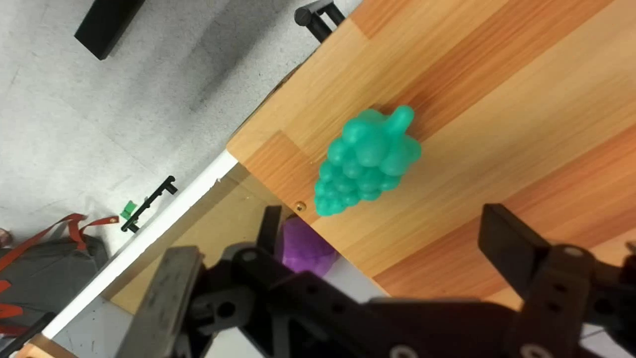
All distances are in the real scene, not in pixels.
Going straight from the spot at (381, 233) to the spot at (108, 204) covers 1067 millimetres.
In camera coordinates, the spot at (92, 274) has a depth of 1110 millimetres.
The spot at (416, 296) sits 262 millimetres from the camera.
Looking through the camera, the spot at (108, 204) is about 1078 millimetres away.
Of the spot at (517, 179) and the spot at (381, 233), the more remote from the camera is the spot at (381, 233).
